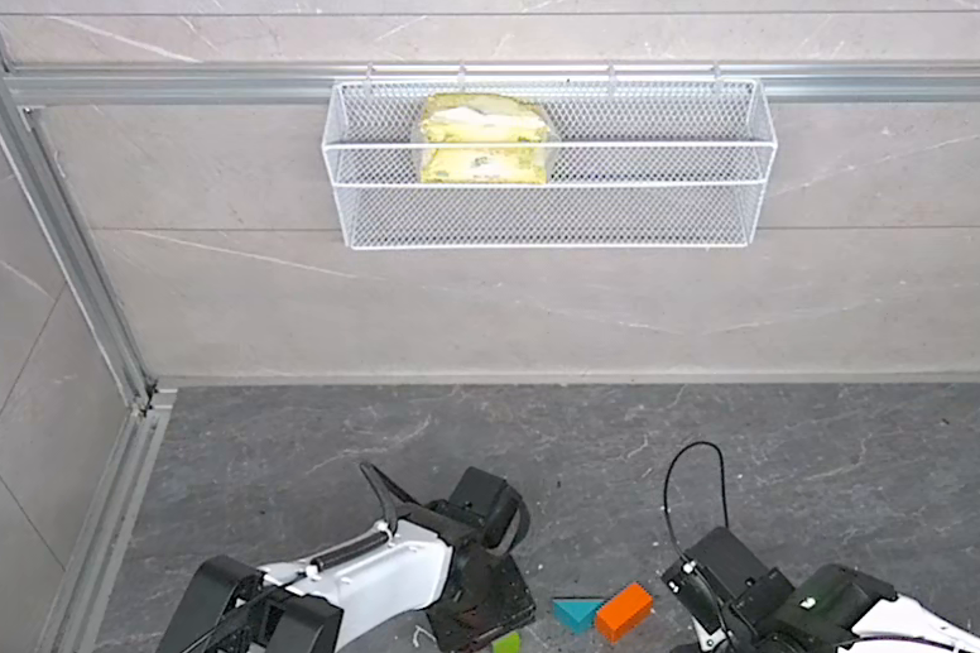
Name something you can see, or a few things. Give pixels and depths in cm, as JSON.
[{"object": "orange block", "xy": [627, 610], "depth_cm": 98.1}, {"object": "white wire mesh basket", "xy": [638, 162], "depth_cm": 91.6}, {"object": "yellow bag in basket", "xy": [469, 139], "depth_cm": 89.2}]
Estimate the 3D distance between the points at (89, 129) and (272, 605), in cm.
69.5
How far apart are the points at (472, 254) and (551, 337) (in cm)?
16.9
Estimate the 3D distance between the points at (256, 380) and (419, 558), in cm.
67.1
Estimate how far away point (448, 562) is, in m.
0.72
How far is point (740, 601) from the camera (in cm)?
65.8
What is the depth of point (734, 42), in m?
0.92
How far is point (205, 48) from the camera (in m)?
0.92
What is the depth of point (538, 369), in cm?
126.3
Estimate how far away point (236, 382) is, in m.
1.25
